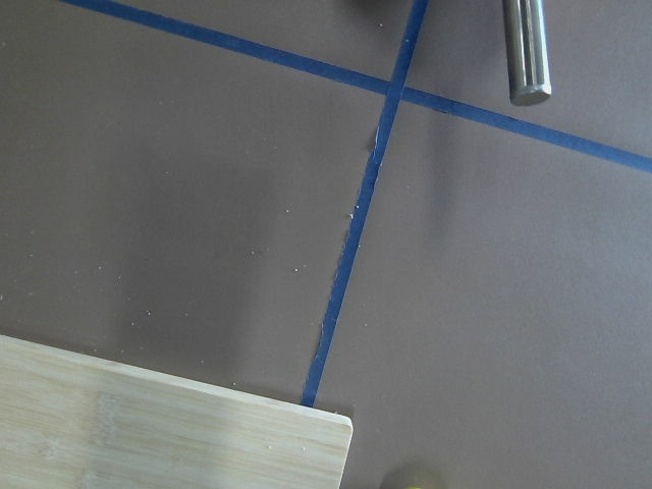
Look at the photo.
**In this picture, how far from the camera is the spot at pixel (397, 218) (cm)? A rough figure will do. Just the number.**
34

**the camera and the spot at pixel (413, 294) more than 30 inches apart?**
No

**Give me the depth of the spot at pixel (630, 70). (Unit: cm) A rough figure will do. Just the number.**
34

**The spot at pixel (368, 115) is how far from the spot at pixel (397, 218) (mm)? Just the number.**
77

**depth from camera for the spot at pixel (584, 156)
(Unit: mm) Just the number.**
344

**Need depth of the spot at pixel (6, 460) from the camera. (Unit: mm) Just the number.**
328

